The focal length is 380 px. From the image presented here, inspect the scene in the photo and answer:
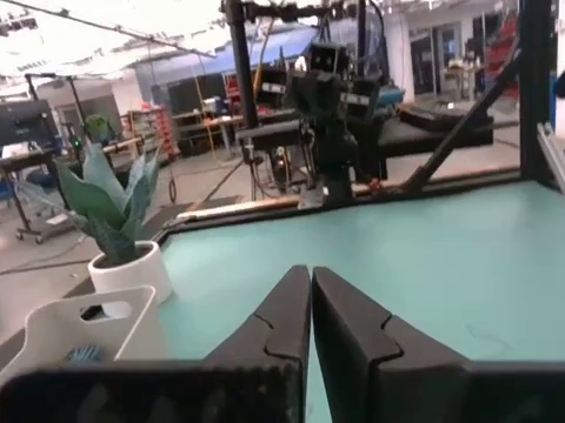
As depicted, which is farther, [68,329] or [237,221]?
[237,221]

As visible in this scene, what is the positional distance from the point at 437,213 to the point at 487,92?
290 mm

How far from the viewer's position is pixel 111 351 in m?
0.483

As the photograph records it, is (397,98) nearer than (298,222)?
No

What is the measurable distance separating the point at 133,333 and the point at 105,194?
0.870 ft

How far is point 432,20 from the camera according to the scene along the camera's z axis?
15.321 feet

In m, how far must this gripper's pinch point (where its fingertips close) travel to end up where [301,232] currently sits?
0.737

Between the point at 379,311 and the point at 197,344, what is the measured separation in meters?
0.477

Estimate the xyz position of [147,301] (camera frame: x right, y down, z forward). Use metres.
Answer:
(-0.168, 0.112, 0.470)

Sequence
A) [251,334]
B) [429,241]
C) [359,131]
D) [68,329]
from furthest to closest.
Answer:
[359,131] → [429,241] → [68,329] → [251,334]

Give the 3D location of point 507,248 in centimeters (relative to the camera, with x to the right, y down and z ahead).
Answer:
(35.8, 5.9, 60.7)

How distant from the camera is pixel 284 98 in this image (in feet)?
1.975

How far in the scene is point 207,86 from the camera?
5486 millimetres

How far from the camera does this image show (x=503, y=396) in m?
0.036

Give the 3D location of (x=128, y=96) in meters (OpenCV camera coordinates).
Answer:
(-2.213, -1.649, 5.442)

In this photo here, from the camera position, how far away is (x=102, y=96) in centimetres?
530.2

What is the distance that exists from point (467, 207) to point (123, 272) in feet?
2.246

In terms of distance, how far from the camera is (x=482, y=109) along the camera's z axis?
0.850 meters

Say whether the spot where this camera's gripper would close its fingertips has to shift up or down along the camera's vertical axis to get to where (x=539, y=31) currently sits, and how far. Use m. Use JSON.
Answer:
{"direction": "up", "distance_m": 0.366}

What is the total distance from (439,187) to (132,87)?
17.923 ft

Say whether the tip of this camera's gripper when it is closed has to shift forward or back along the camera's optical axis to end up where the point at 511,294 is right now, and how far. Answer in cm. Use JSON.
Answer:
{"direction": "forward", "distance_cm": 38.0}

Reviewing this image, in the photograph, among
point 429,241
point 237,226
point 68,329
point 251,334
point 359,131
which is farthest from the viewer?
point 359,131

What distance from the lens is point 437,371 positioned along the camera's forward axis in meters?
0.041

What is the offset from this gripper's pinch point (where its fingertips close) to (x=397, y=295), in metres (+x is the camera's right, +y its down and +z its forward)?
(0.153, 0.098, 0.427)

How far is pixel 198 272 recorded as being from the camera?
2.436ft

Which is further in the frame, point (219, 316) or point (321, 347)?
point (219, 316)

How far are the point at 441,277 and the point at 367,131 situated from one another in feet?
3.425
